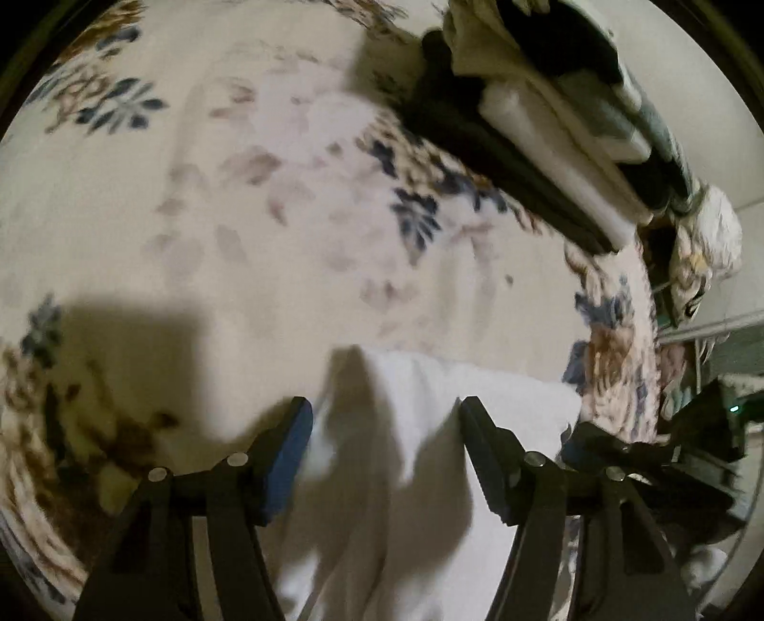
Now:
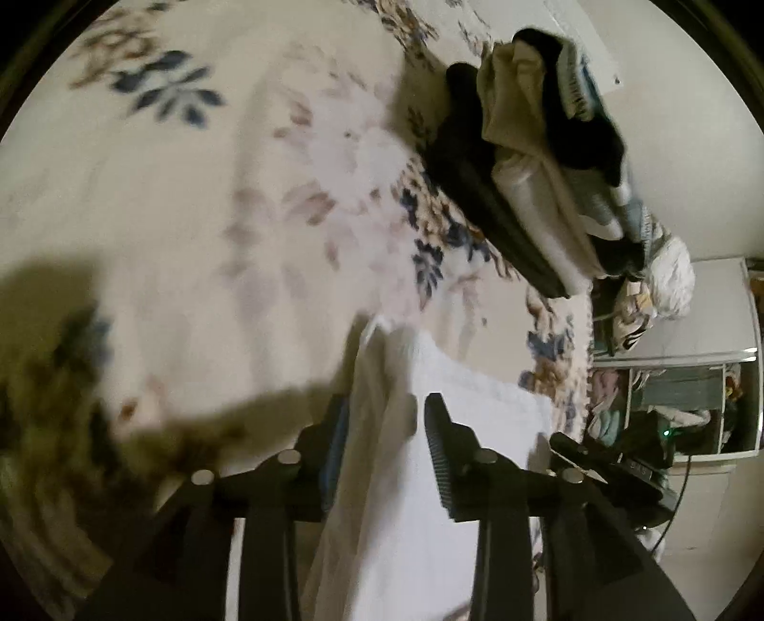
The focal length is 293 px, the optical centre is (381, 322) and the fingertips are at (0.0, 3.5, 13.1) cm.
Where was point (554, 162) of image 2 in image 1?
[541, 77]
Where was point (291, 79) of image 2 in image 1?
[231, 69]
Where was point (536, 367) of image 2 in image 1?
[593, 336]
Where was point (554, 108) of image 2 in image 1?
[511, 11]
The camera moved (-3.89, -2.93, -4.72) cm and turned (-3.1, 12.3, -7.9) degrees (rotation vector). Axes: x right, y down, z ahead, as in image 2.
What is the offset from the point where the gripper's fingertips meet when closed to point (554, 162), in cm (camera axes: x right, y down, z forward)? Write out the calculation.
Same point in image 1: (541, 77)
Lens distortion: too large to triangulate
Estimated depth ≈ 18.8 cm
Right of the camera ≈ 14.6 cm
Down from the camera ≈ -13.5 cm
From the fingertips = (right, down, depth) − fingertips = (14.6, -13.5, 18.8) − (0.0, 3.5, 13.1) = (14.6, -17.0, 5.7) cm
If I closed now, would that point be between the fingertips? no
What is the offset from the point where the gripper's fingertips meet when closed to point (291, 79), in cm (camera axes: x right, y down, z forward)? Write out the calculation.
Same point in image 1: (231, 69)
Lens distortion: too large to triangulate
Estimated depth ≈ 13.9 cm
Right of the camera ≈ -6.0 cm
Down from the camera ≈ -16.3 cm
From the fingertips = (right, down, depth) − fingertips = (-6.0, -16.3, 13.9) − (0.0, 3.5, 13.1) = (-6.0, -19.8, 0.8) cm
If I closed now, would that point be between the fingertips? no
